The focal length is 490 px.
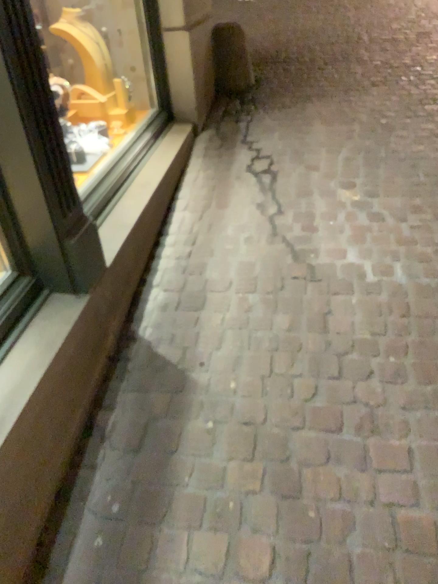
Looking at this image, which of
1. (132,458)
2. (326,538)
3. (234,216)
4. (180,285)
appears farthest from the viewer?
(234,216)

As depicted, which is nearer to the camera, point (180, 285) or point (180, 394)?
point (180, 394)

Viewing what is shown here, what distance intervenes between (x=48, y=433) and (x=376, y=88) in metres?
3.40

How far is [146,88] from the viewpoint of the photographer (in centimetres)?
302

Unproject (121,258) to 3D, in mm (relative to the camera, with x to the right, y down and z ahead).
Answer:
(-366, -105, 1855)

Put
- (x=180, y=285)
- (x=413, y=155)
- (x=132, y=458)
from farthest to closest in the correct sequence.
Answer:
(x=413, y=155) > (x=180, y=285) > (x=132, y=458)

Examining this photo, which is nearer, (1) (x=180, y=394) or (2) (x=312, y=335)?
(1) (x=180, y=394)

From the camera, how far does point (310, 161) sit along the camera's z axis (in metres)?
2.78

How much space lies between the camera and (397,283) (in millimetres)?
1902

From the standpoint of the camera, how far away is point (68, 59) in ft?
10.0

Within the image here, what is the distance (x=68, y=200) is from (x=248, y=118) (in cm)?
214

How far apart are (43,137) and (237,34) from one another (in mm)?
2776

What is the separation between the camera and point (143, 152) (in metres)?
2.67

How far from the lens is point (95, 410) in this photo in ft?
5.09

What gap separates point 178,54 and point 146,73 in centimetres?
22

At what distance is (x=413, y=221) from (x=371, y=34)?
3362 mm

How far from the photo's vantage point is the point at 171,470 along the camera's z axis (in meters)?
1.36

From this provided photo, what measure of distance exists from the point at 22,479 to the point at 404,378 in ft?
3.68

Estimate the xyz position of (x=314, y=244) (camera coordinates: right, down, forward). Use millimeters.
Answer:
(424, -182, 2156)

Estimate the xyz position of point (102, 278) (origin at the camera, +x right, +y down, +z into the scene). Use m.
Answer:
(-0.39, -0.02, 1.66)

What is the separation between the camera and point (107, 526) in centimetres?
125

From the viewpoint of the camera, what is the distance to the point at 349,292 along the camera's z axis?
188 centimetres
